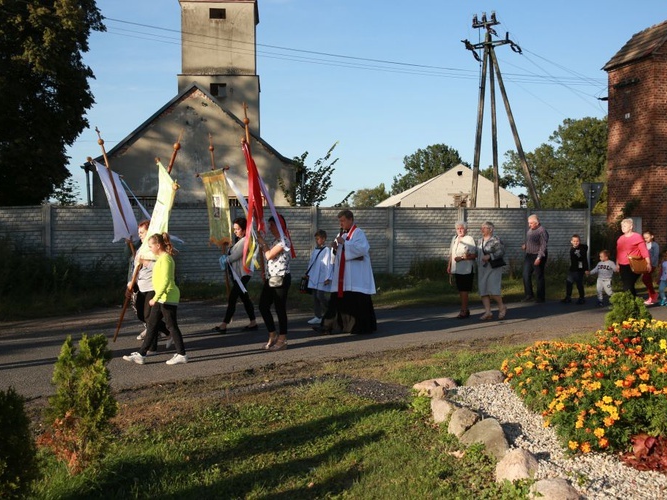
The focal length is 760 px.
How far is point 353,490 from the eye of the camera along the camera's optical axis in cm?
480

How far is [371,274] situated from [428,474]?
23.6 ft

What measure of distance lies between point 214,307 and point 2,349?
17.5 feet

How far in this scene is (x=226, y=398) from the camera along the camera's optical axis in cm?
709

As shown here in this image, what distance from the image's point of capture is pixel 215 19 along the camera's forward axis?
1619 inches

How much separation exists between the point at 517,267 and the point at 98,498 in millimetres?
17837

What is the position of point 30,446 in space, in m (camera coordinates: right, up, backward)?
(-1.65, -1.07, -4.17)

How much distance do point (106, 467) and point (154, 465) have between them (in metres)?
0.31

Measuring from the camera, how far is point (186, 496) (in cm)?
476

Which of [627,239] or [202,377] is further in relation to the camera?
[627,239]

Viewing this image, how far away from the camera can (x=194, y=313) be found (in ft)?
48.5

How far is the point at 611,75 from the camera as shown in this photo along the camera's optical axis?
2834 centimetres

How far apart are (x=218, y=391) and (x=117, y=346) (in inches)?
153

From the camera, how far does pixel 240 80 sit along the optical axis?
41.2 m

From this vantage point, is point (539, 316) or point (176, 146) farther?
point (539, 316)

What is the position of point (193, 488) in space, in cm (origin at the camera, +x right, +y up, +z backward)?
(-89, -152, -486)

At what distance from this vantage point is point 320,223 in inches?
788

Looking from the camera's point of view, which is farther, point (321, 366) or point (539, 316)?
point (539, 316)

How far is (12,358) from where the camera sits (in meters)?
10.1

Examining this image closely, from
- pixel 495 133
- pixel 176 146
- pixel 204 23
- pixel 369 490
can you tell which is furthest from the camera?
pixel 204 23

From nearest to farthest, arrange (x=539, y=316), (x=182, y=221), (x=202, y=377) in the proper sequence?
1. (x=202, y=377)
2. (x=539, y=316)
3. (x=182, y=221)

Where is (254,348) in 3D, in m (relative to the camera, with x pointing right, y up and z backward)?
(-1.10, -1.37, -10.61)

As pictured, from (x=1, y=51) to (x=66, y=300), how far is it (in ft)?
58.6
